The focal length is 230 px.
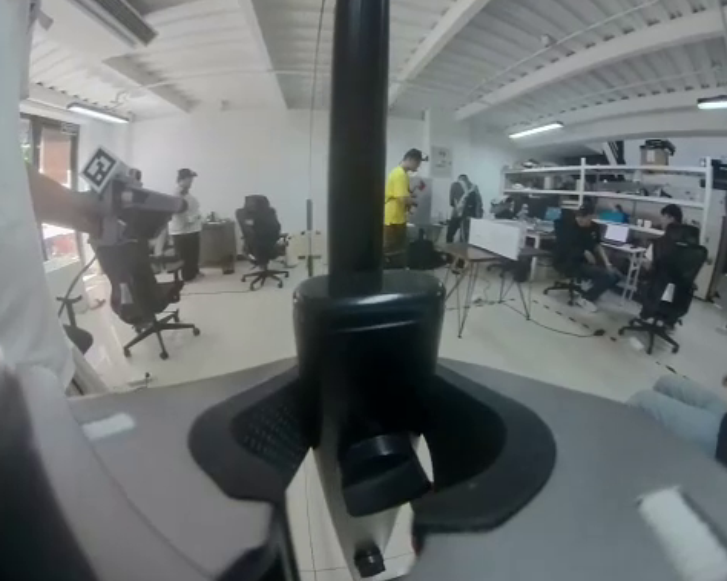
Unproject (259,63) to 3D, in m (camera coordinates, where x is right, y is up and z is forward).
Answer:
(-1.339, 2.680, 1.866)

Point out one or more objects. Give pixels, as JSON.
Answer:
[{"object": "black collar", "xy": [371, 328]}]

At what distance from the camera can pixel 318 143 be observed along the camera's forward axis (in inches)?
132.54

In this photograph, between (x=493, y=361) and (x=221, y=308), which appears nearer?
(x=493, y=361)

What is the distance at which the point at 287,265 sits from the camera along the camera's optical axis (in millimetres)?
3658

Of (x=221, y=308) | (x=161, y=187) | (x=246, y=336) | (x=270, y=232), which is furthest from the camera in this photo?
(x=161, y=187)

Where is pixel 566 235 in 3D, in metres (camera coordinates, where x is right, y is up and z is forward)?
(2.469, 0.564, 2.186)

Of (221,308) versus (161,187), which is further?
(161,187)

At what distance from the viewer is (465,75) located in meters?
2.04

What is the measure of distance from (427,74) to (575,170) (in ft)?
9.34

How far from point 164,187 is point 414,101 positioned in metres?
4.67

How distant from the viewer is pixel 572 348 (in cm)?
160.3

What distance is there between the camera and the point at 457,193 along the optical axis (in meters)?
3.05

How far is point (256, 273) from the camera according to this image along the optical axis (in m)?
3.02

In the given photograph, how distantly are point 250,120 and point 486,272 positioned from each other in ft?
15.42

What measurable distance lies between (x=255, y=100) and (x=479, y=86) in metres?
3.63

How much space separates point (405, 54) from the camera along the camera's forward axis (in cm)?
175.2

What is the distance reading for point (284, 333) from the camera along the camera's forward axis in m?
2.01
